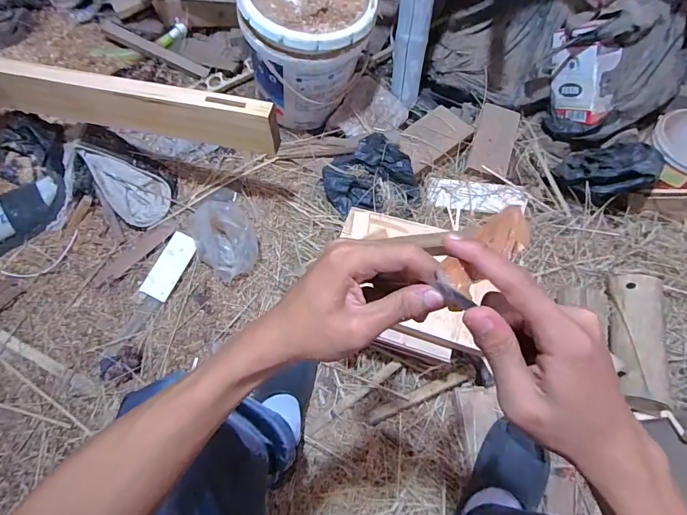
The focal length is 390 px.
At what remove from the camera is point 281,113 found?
974 millimetres

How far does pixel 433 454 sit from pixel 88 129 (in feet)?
3.353

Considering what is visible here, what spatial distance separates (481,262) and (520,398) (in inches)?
3.03

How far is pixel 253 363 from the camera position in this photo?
0.257m

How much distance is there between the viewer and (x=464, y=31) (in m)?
1.062

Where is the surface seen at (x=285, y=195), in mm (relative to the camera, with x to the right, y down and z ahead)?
(-145, -156, 951)

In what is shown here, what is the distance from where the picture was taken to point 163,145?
95.2 centimetres

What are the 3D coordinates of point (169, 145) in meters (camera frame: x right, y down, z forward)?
(-0.446, -0.289, 0.955)

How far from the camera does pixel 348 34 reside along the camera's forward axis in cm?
75.9

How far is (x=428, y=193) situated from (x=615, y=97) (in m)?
0.486

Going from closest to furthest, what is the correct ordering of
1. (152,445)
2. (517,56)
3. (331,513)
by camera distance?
(152,445) < (331,513) < (517,56)

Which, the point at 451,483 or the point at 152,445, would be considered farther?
the point at 451,483

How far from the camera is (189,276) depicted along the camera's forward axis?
34.15 inches

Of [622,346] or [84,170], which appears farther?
[84,170]

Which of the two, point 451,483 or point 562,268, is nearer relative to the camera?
point 451,483

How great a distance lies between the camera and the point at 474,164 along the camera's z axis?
3.247ft

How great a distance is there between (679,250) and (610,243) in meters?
0.128

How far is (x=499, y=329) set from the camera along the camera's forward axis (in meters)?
0.231

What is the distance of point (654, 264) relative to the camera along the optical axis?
83.8cm

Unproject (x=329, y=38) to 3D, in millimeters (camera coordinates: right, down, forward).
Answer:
(-29, -435, 746)

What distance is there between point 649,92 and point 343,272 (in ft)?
3.592

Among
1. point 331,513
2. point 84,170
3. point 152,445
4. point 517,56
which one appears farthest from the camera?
point 517,56

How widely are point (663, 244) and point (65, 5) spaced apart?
1.732m
